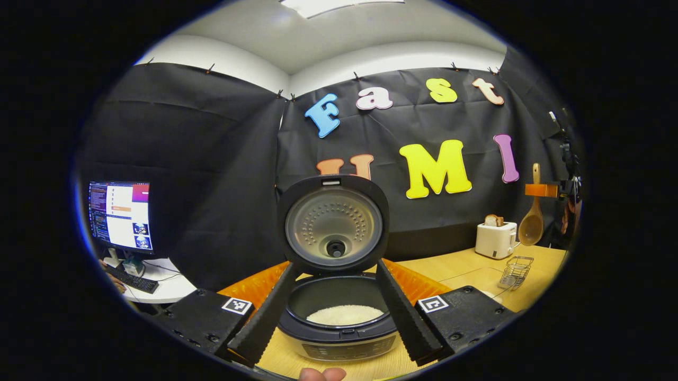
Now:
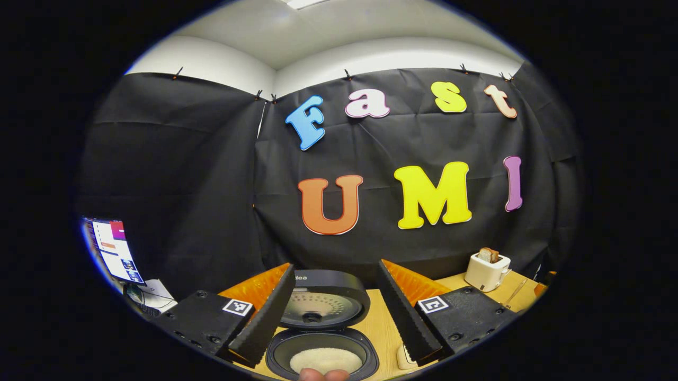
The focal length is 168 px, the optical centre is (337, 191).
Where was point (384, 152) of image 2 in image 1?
[391, 135]
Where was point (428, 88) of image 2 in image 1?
[424, 84]
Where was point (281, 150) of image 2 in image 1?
[301, 139]
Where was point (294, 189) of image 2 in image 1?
[313, 169]
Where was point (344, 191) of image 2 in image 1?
[357, 168]
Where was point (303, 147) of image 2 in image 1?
[321, 135]
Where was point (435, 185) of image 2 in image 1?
[435, 159]
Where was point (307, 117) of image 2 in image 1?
[324, 111]
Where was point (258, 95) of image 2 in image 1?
[279, 94]
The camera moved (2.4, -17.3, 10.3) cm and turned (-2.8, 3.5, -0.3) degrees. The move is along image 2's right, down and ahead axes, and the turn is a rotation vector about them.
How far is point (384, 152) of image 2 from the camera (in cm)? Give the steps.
Match in image 1: (391, 135)
Lens distortion: too large to triangulate
Estimated depth ≈ 68.0 cm
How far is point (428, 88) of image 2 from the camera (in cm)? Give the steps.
Match in image 1: (424, 84)
Lens distortion: too large to triangulate
Estimated depth ≈ 58.5 cm
